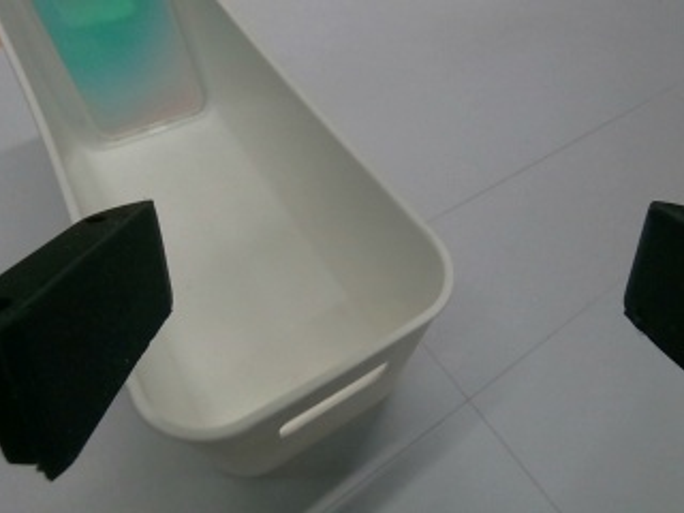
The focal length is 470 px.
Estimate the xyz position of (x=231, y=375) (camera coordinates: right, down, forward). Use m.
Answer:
(-0.051, 0.055, 0.218)

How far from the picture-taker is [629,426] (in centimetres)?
20.9

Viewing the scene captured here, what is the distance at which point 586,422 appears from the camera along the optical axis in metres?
0.209

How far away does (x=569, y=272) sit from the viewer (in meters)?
0.257

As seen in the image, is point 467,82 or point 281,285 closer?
point 281,285

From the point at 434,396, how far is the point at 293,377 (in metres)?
0.067

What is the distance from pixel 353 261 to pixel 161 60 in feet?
0.659

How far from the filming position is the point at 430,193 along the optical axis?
28.6cm

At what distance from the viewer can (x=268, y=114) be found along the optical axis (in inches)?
9.19

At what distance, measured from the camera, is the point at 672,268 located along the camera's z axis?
76mm

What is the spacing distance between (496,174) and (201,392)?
21.8cm

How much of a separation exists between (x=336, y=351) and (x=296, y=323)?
0.082ft

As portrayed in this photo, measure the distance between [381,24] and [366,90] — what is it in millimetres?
92

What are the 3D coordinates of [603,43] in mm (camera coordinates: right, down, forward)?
(229, -187, 392)

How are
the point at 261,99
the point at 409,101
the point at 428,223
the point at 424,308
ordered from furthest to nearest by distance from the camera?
the point at 409,101 → the point at 428,223 → the point at 261,99 → the point at 424,308

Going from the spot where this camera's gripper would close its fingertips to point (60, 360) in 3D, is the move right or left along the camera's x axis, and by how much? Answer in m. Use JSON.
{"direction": "left", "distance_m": 0.049}

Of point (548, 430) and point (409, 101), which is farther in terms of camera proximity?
point (409, 101)

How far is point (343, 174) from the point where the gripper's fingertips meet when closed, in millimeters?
83

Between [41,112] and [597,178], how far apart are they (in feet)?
1.006

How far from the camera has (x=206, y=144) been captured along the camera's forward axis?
0.989ft

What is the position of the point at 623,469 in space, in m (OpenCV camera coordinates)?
(0.125, 0.095, 0.198)

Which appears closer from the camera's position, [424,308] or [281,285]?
[424,308]

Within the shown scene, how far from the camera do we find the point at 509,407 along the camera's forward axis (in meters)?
0.213

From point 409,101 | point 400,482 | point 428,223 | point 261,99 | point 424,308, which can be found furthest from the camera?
point 409,101

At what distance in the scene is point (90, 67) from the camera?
292mm

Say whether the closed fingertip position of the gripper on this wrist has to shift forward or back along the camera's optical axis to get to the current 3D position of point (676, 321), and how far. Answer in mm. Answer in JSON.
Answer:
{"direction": "back", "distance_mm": 31}

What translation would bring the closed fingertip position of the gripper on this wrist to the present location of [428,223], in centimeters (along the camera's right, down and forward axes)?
(4.1, -1.5, 16.6)
